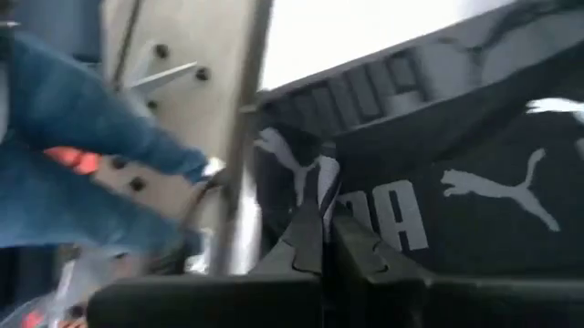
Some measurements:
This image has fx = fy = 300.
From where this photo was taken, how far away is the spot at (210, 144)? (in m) 1.20
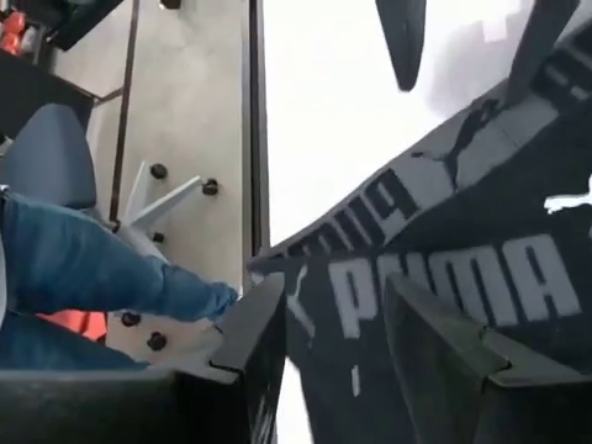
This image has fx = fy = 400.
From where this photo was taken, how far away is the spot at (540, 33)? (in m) 0.15
